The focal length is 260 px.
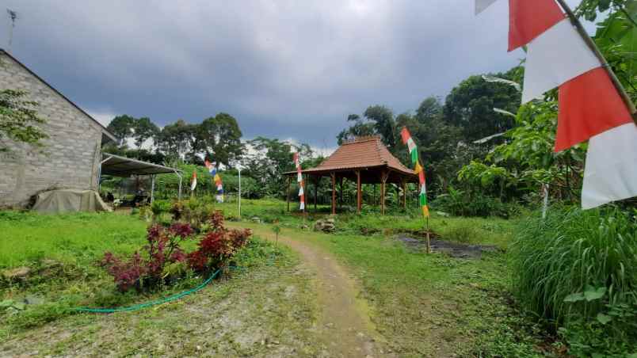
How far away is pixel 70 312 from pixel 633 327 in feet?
16.3

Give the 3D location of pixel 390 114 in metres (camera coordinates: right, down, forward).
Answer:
(6.28, -5.65, 22.81)

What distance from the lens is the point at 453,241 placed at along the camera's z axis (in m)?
7.01

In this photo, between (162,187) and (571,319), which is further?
(162,187)

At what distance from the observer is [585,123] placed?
1.06m

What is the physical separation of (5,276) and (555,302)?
6333mm

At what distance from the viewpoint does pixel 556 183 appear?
3.30 metres

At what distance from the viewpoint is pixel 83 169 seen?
35.8ft

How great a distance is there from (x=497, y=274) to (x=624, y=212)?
2.07 m

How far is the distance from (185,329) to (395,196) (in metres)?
16.7

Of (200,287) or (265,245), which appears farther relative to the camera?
(265,245)

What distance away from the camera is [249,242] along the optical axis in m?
5.97

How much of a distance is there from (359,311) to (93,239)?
18.9ft

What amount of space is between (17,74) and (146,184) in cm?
1489

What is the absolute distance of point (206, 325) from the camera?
252 cm

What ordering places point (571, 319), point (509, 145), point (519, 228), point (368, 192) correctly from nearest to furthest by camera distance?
point (571, 319) < point (509, 145) < point (519, 228) < point (368, 192)

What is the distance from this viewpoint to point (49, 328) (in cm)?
252

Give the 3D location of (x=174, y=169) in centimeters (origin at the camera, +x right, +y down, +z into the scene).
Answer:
(-776, -49, 1405)

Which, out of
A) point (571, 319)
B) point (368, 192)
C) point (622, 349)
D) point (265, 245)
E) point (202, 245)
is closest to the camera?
point (622, 349)

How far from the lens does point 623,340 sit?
1756 mm

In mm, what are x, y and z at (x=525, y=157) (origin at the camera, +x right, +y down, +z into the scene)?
(2013, -212, 2531)

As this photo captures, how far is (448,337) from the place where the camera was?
2.32 meters

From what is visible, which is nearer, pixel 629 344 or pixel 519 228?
pixel 629 344
